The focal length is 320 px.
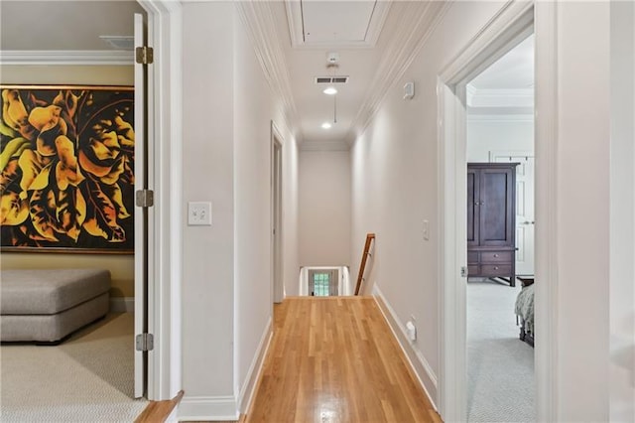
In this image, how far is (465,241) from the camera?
1938mm

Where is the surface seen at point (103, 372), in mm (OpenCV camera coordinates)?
(-1340, 1010, 2035)

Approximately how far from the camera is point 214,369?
1816 mm

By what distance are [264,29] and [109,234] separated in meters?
2.40

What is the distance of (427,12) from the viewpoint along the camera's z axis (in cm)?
209

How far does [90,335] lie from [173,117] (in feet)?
6.69

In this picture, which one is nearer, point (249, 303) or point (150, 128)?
point (150, 128)

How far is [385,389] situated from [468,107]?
14.6 feet

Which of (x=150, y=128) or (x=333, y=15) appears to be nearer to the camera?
(x=150, y=128)

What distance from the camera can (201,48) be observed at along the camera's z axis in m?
1.83

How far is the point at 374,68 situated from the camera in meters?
3.44

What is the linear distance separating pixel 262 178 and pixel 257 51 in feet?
3.23

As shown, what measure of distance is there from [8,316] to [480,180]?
233 inches

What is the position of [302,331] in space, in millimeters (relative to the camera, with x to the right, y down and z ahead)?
(-159, 1235, 3355)

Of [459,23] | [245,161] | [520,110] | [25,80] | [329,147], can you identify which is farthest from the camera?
[329,147]

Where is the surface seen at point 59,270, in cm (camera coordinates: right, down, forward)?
(-230, 53, 289)

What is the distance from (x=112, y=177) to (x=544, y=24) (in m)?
3.45

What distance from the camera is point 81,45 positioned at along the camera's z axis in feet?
9.74

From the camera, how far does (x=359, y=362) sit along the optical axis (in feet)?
8.70

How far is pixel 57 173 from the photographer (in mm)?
3109

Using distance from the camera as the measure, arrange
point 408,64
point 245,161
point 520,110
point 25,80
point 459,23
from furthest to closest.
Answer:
point 520,110 > point 25,80 > point 408,64 > point 245,161 > point 459,23

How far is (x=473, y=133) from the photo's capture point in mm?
5703
